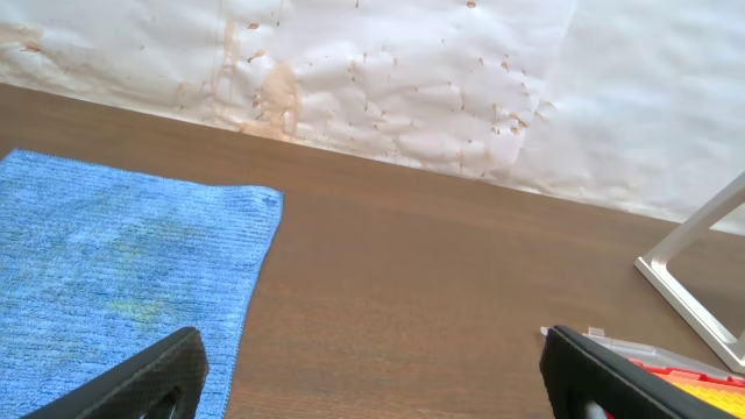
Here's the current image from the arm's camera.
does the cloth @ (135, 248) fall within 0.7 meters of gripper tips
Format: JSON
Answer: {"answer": true}
